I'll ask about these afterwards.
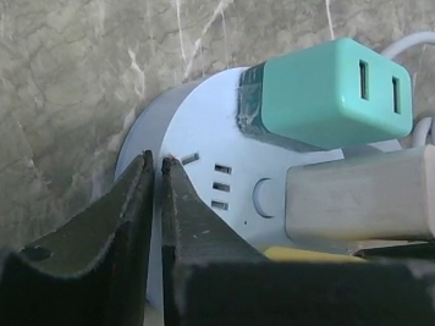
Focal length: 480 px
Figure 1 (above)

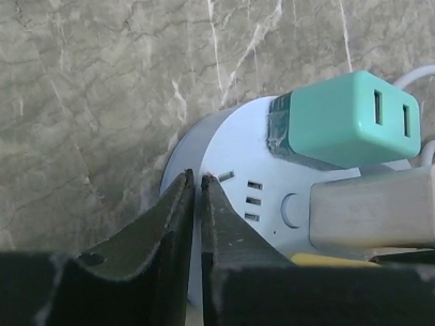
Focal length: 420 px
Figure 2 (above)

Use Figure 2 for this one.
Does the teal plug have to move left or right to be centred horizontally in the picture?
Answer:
left
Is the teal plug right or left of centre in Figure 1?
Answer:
right
